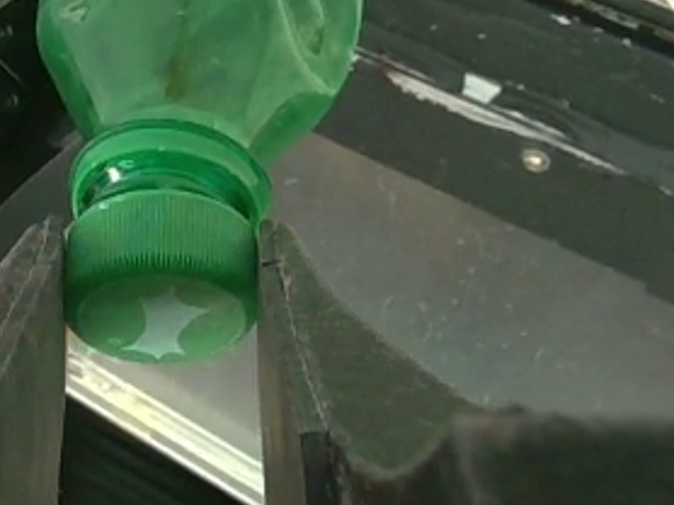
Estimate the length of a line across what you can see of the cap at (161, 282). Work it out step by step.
Physical size ≈ 2.6 cm
Endpoints: (161, 190), (161, 360)
Apparent size = 360 - 190 = 170 px
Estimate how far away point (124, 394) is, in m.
0.84
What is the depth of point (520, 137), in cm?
44.0
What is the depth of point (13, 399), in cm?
8.0
